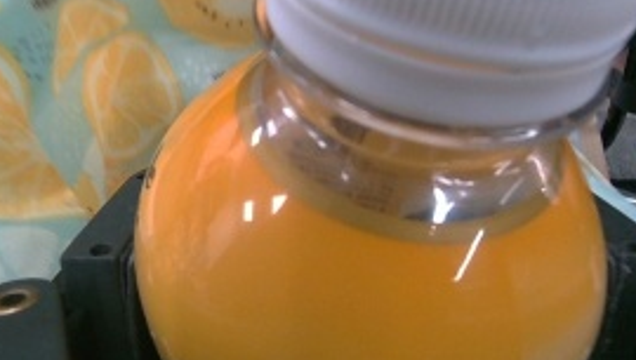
**Question:** Distance, the surface at x=107, y=276 to the surface at x=486, y=224? [centimeters] Use a full sentence.
**Answer:** The surface at x=107, y=276 and the surface at x=486, y=224 sit about 5.0 cm from each other.

**Question:** So how far away from us is the surface at x=107, y=276 in this picture? [centimeters] Use a full sentence.
**Answer:** The camera sees the surface at x=107, y=276 at a depth of 7.0 cm.

**Question:** What's the length of the vector from the surface at x=111, y=231 to the surface at x=232, y=10? [centimeters] Use a full sentence.
**Answer:** As the crow flies, the surface at x=111, y=231 to the surface at x=232, y=10 is 9.3 cm.

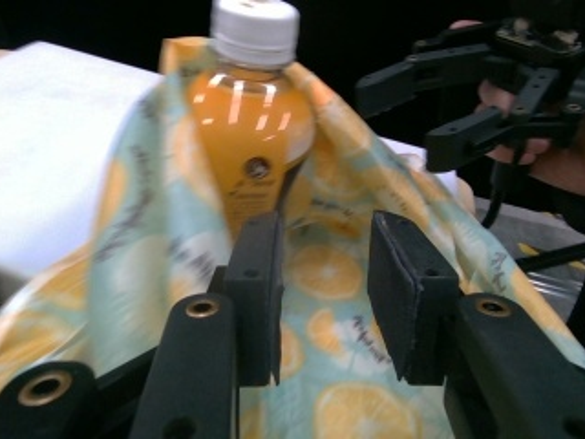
**Question:** Distance, the surface at x=35, y=85 to the surface at x=494, y=143? [centimeters] Use a full sentence.
**Answer:** The surface at x=35, y=85 and the surface at x=494, y=143 sit about 42.0 cm from each other.

**Question:** So how far away from us is the surface at x=547, y=132 in this picture? [centimeters] Use a full sentence.
**Answer:** The camera sees the surface at x=547, y=132 at a depth of 19.6 cm.

**Question:** What's the length of the vector from the surface at x=540, y=30 to the surface at x=547, y=132? [centimeters] Use a full sentence.
**Answer:** As the crow flies, the surface at x=540, y=30 to the surface at x=547, y=132 is 7.9 cm.

